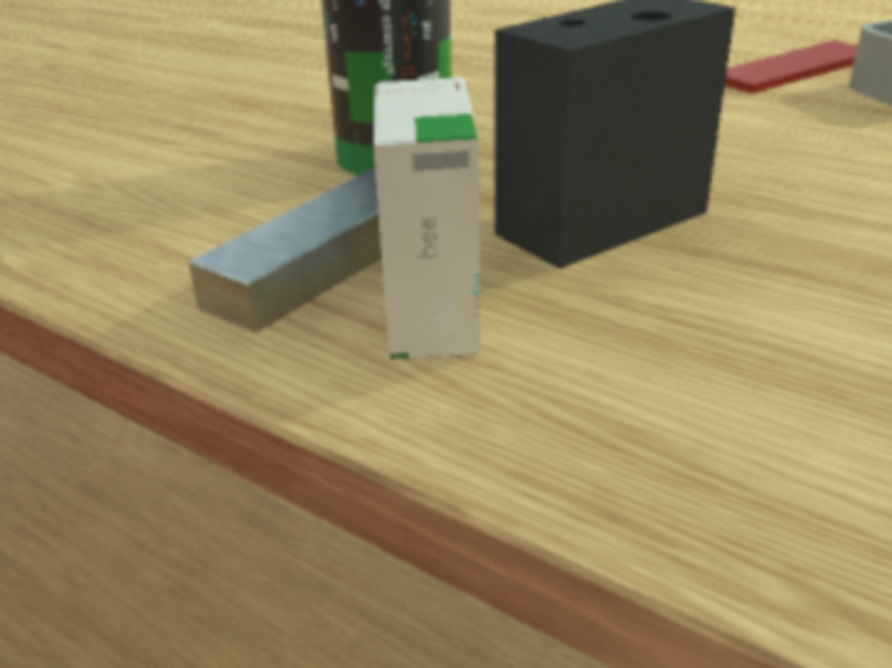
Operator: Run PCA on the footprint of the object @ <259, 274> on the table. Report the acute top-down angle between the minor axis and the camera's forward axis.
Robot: 53°
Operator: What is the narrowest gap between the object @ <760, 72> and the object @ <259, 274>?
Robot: 21.7 centimetres
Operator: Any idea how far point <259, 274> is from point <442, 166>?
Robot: 8.1 centimetres
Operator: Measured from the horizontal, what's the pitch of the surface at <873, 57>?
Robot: 90°
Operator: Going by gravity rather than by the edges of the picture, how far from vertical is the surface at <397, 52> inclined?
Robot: 0°
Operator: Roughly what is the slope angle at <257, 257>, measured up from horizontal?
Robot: 0°
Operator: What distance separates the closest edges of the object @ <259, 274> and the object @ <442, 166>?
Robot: 1.2 centimetres
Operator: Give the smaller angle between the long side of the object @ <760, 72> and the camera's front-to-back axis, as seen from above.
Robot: 59°
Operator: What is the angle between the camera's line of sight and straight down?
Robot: 59°
